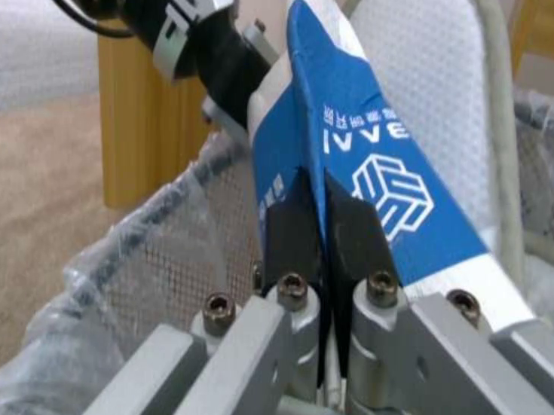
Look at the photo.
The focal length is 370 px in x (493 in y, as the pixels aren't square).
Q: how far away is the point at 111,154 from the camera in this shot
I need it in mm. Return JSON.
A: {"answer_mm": 800}
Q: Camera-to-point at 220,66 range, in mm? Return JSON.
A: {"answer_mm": 204}
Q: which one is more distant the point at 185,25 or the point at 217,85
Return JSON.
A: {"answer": "point at 217,85"}
